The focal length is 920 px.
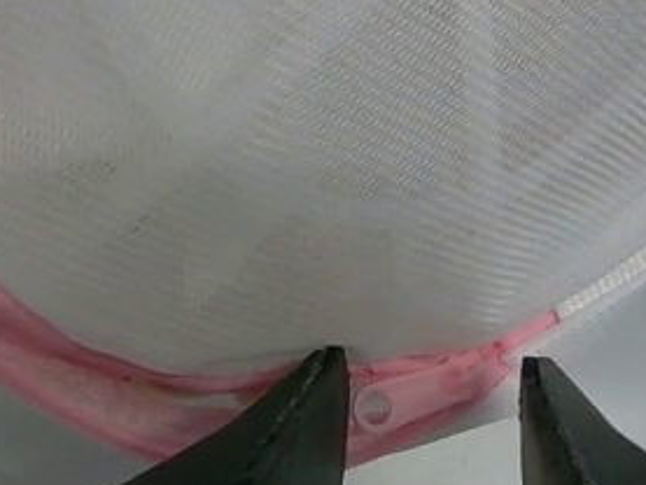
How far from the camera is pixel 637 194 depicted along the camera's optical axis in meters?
0.149

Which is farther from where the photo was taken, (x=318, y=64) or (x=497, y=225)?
(x=497, y=225)

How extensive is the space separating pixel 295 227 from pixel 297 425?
3.0 cm

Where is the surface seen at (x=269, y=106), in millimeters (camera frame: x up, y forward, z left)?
(17, 120, 6)

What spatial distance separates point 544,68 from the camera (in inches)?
5.12

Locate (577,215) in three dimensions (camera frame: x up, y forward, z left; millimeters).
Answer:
(4, 146, -42)

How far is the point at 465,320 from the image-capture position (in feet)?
0.490

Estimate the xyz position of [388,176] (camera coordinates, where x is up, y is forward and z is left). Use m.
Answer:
(0.009, 0.129, -0.009)

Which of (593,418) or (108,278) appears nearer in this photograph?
(593,418)

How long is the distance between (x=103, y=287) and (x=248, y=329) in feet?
0.071

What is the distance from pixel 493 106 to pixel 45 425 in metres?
0.130

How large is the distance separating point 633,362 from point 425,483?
135mm

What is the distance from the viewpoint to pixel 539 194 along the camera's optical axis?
14.1 cm

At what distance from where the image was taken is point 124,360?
135 millimetres

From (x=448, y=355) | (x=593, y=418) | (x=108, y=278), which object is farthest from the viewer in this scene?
(x=448, y=355)

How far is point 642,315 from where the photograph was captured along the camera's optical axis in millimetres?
380

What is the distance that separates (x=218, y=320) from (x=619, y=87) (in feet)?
0.230

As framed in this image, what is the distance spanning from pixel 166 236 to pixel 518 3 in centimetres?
5.7

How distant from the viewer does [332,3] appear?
0.117 m

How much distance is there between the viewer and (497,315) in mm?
150

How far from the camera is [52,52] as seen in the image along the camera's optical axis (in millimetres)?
114

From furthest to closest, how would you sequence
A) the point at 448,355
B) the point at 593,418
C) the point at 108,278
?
the point at 448,355 > the point at 108,278 > the point at 593,418
